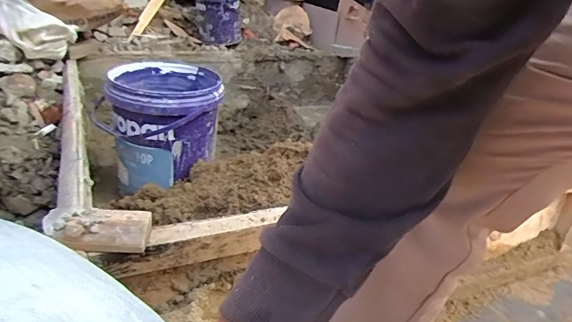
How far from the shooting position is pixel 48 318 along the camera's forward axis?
35.9 centimetres

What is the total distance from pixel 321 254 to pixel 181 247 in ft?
1.448

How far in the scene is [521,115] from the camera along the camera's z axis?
285 mm

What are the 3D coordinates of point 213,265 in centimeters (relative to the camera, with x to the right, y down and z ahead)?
(-12.5, 17.9, 73.0)

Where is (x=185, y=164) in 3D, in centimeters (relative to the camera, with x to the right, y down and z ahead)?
(-27.1, 0.9, 114.9)

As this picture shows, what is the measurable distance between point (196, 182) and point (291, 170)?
0.868ft

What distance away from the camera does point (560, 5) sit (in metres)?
0.230

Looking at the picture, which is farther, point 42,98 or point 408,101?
point 42,98

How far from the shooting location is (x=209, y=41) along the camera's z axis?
1788 mm

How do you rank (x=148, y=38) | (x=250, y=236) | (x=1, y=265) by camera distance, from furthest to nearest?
(x=148, y=38) → (x=250, y=236) → (x=1, y=265)

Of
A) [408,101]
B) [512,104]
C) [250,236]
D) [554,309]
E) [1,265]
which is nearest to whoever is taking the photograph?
[408,101]

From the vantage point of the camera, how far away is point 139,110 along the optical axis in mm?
1024

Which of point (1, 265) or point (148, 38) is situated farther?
point (148, 38)

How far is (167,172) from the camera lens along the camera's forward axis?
114.0cm

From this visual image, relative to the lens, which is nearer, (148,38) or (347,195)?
(347,195)

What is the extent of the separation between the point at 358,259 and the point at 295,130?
1.361 meters

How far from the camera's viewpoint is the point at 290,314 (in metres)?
0.257

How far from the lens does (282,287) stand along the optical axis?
0.849 ft

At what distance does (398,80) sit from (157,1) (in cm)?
176.1

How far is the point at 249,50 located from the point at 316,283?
5.420ft

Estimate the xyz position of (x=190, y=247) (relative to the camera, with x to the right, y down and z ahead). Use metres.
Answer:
(-0.147, 0.133, 0.656)

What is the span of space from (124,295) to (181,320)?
0.849 feet

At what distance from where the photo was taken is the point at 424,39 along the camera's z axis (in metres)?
0.235
